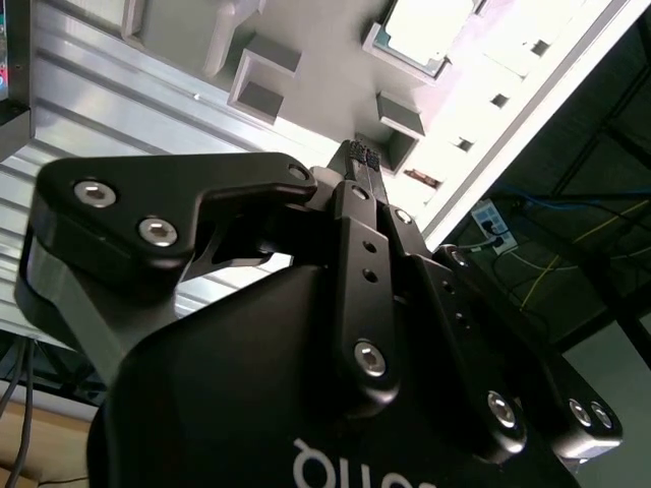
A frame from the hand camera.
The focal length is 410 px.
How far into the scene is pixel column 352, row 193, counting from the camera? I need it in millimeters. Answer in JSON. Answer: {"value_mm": 126}
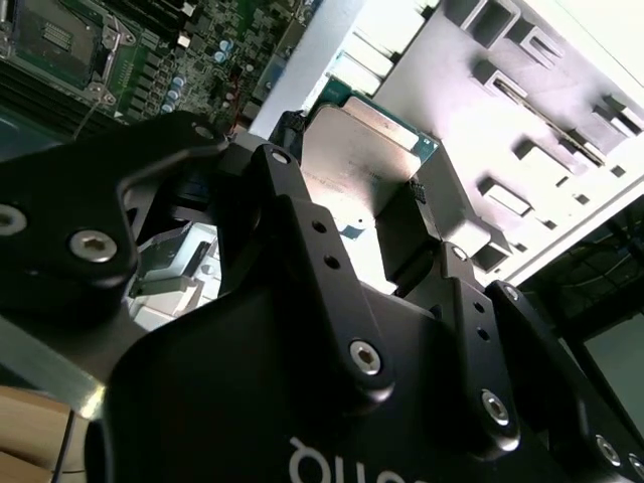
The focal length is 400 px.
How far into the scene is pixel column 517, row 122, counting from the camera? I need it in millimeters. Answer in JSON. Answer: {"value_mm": 354}
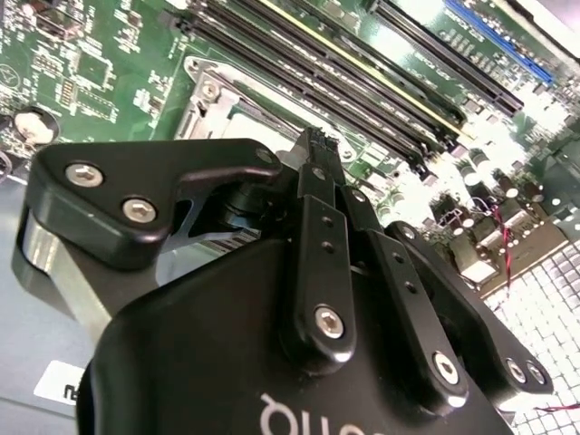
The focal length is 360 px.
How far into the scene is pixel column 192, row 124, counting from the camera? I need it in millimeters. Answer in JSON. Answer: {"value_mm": 196}
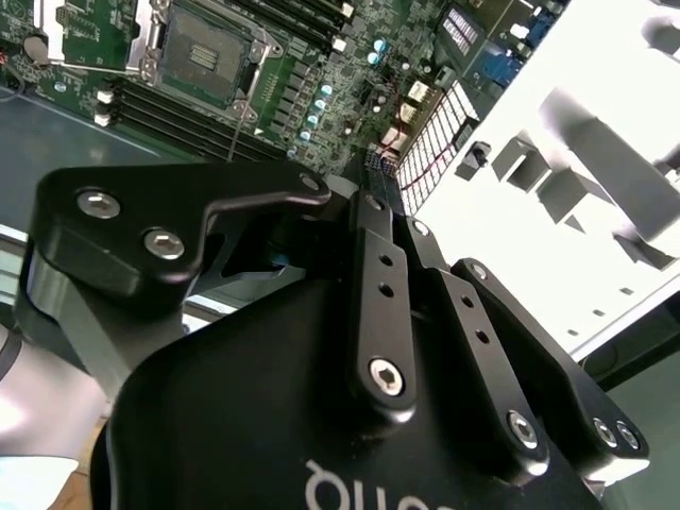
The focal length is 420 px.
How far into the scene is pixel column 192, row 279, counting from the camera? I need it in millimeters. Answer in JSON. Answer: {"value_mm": 74}
